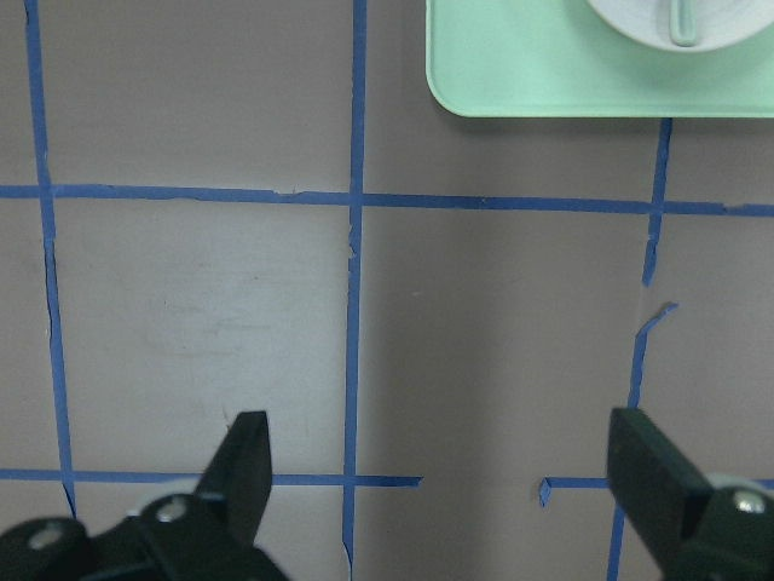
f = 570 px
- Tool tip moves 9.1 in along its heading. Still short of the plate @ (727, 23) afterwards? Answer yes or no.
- Yes
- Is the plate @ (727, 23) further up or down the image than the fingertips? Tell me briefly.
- The plate @ (727, 23) is further up in the image.
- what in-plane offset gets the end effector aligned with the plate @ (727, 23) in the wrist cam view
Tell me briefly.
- Shift 8.7 in to the right and 6.9 in up.
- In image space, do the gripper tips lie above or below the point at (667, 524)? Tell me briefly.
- In the frame, the gripper tips are above the point at (667, 524).
